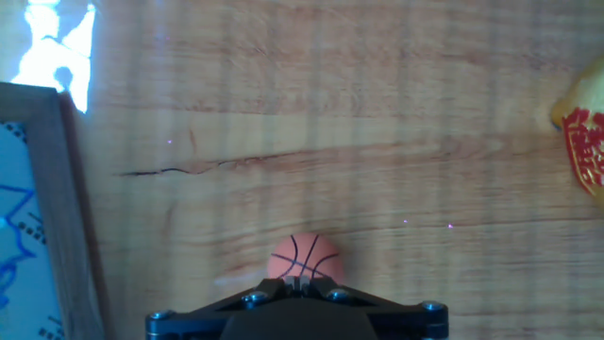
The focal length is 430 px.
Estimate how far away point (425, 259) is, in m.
0.383
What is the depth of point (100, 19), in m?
0.380
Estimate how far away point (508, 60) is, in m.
0.391
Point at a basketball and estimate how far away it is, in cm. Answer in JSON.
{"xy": [305, 256], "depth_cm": 33.7}
